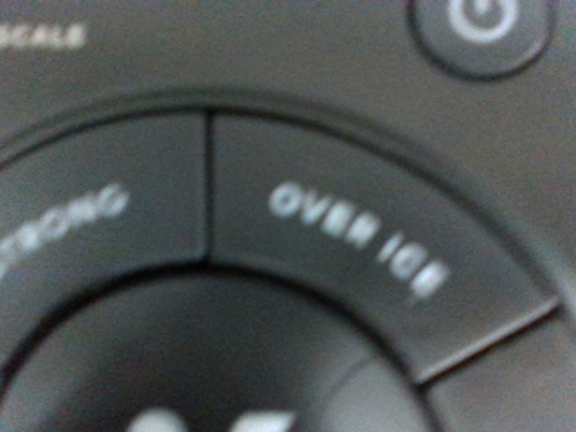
Relative to the camera, the spot at <211, 92> sits at a depth of 5 cm.
The spot at <476, 85> and the spot at <96, 341> are 4 cm apart.
Looking through the camera, the spot at <452, 89> is about 5 cm away.
Looking through the camera, the spot at <249, 170> is about 5 cm away.
The camera sees the spot at <96, 341> at a depth of 5 cm.
The range from the camera to the spot at <416, 297> is 5 cm.
